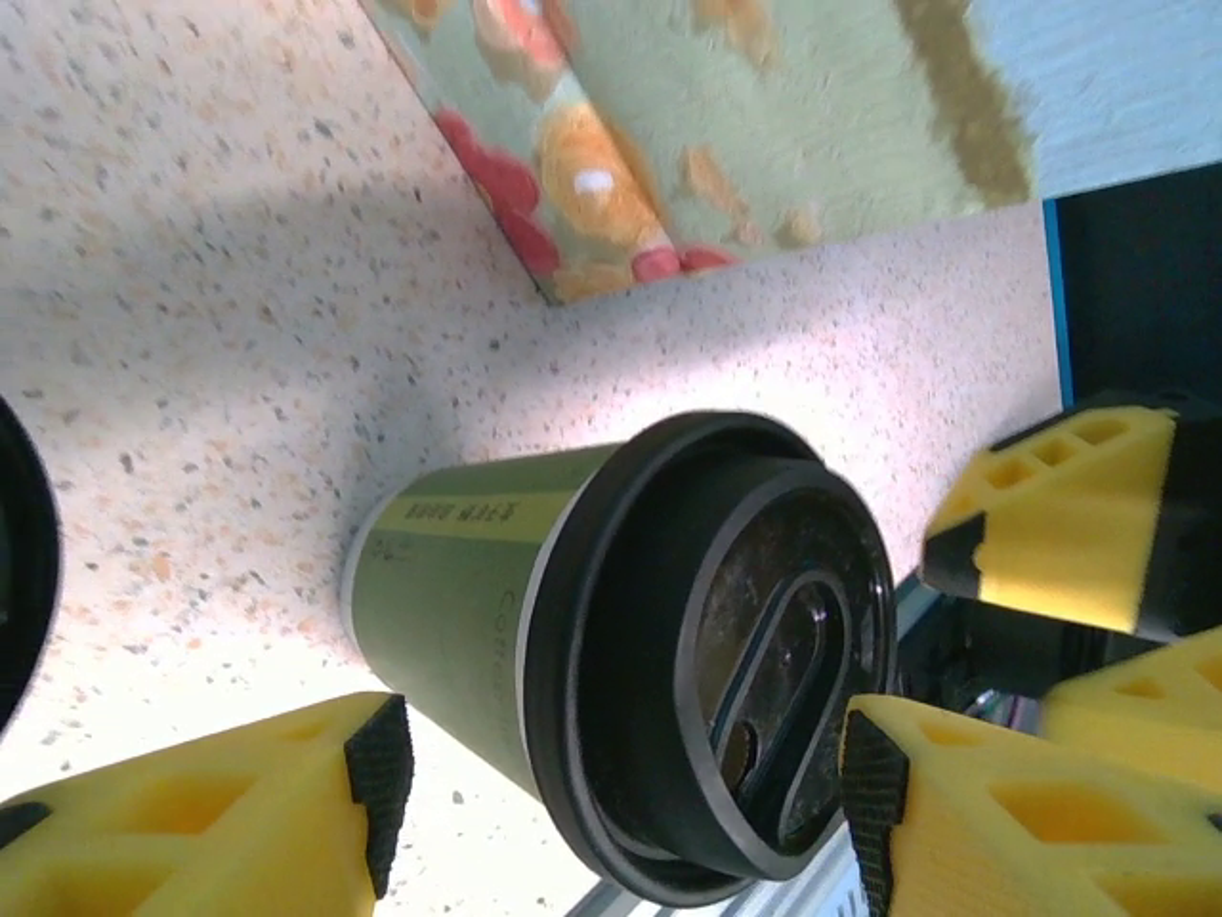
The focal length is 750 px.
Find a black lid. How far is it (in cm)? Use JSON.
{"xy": [715, 612], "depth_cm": 11.5}
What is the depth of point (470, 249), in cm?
22.5
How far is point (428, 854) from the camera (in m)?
0.216
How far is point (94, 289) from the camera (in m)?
0.160
